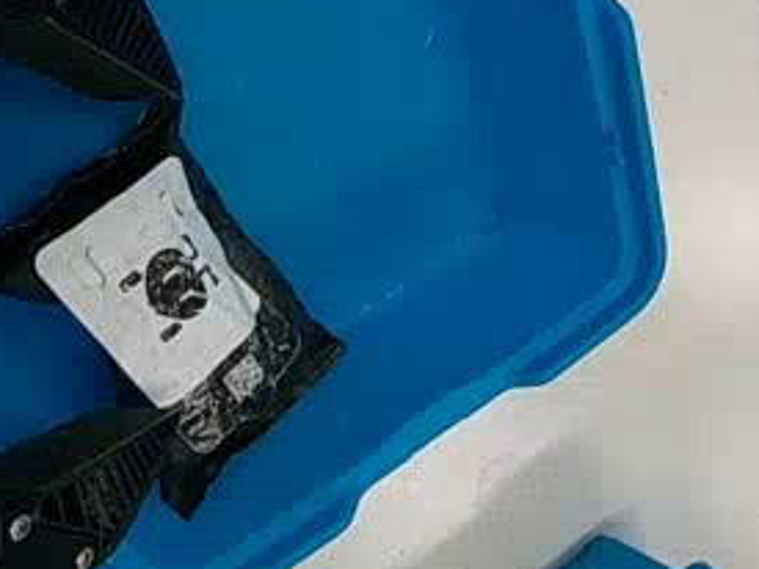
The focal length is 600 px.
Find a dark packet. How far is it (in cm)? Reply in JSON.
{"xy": [131, 249], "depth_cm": 17.5}
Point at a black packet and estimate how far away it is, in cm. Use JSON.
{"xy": [291, 346], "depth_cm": 22.7}
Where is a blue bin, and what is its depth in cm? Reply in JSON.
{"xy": [407, 56], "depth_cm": 24.9}
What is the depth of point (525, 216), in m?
0.279
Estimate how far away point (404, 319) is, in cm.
26.6
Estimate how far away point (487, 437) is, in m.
0.338
